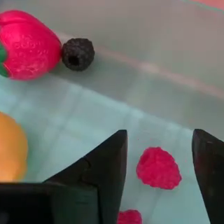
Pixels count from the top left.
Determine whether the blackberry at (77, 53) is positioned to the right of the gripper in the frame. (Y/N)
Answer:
N
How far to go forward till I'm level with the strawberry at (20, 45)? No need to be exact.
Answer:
~4 centimetres
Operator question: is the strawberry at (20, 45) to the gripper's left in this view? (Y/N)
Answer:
Y
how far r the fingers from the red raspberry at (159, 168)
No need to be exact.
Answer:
~3 centimetres
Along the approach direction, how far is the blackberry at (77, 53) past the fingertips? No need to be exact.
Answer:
~6 centimetres
